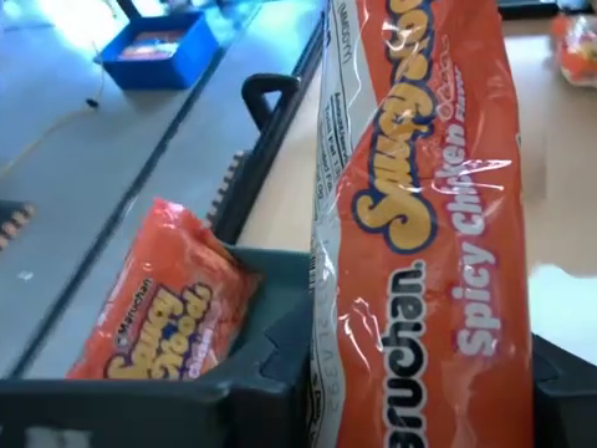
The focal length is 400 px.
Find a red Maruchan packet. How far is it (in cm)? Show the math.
Pixel: (172, 315)
Opposite edges: (114, 286), (230, 343)
Apparent size = √((230 − 114)² + (343 − 286)²) = 129 px
True size ≈ 9.9 cm
Distance from the camera = focal length × true size / apparent size = 400 × 9.9 / 129 = 30.7 cm
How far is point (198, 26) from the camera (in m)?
2.323
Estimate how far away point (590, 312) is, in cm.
30.0
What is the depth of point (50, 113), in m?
2.414
